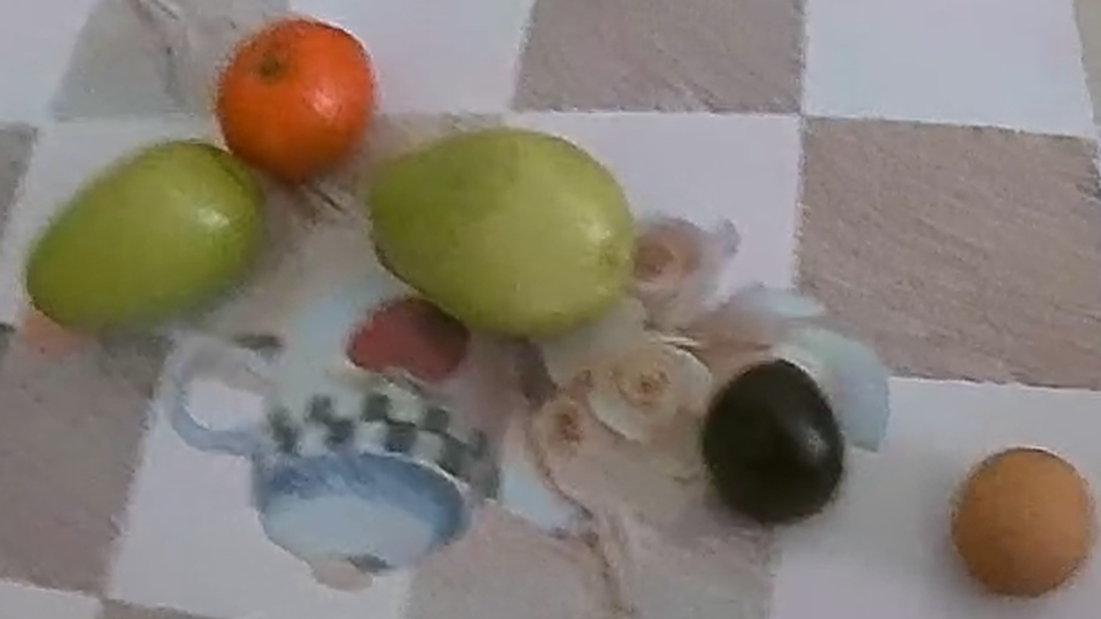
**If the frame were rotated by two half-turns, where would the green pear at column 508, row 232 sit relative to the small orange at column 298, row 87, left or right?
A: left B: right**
B

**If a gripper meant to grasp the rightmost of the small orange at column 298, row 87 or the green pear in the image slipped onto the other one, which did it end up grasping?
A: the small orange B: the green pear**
A

